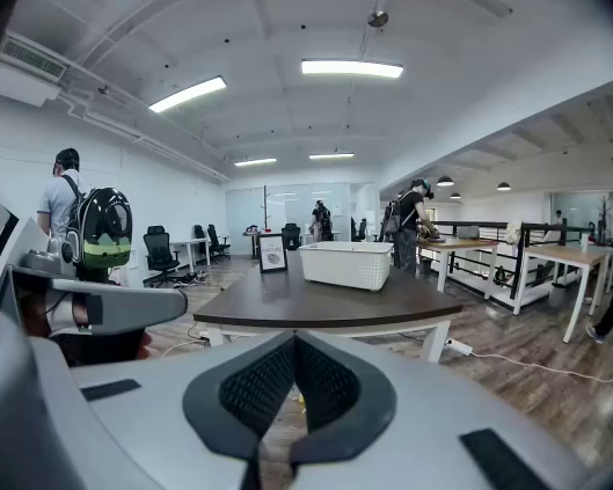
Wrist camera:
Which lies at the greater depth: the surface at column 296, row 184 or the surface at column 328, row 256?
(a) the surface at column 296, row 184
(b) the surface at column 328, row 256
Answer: a
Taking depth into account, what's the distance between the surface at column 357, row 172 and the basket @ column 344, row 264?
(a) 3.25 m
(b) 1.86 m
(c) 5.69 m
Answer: c
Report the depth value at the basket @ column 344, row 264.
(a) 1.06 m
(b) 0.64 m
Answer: b
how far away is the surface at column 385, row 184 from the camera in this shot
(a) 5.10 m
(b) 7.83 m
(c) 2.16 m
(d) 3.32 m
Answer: a
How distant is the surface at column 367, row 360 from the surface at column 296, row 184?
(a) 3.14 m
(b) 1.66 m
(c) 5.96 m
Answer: c
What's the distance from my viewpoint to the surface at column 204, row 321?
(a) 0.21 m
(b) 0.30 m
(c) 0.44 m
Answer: c
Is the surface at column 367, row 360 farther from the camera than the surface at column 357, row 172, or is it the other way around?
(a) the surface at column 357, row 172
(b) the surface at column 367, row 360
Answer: a
